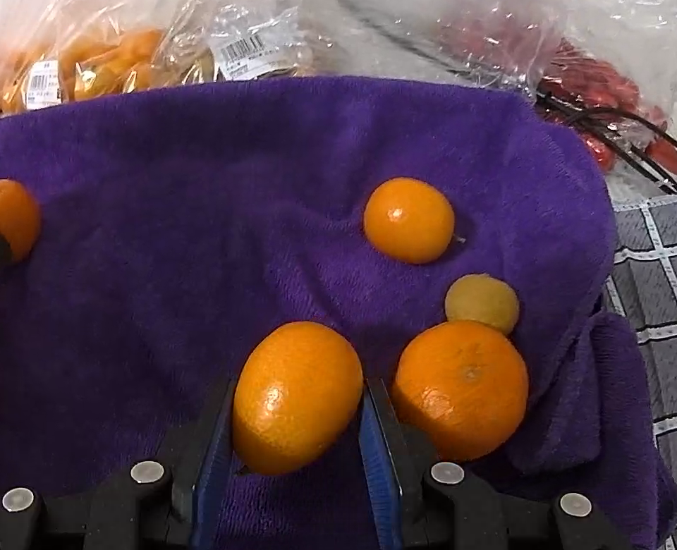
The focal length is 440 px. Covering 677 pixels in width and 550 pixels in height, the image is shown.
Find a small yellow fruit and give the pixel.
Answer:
[482, 303]

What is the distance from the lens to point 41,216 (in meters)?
0.185

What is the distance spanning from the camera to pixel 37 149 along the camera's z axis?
19.8 cm

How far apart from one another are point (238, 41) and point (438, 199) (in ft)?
0.492

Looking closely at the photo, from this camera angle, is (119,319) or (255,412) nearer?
(255,412)

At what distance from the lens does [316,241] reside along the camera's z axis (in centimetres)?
16.8

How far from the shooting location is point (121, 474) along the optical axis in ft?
0.229

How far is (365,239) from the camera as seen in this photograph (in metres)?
0.170

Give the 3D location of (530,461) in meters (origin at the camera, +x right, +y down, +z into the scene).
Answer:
(0.057, 0.053, 0.109)

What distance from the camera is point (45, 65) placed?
233mm

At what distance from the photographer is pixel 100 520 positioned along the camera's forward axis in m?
0.057

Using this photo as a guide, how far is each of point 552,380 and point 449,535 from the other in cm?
7.4

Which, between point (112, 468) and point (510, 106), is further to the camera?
point (510, 106)

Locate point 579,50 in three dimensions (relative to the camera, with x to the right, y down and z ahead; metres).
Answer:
(0.166, -0.150, 0.232)

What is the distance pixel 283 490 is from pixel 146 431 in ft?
0.163

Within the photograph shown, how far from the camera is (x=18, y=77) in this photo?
248mm

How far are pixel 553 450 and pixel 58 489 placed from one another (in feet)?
0.519

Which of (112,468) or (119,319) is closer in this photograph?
(112,468)
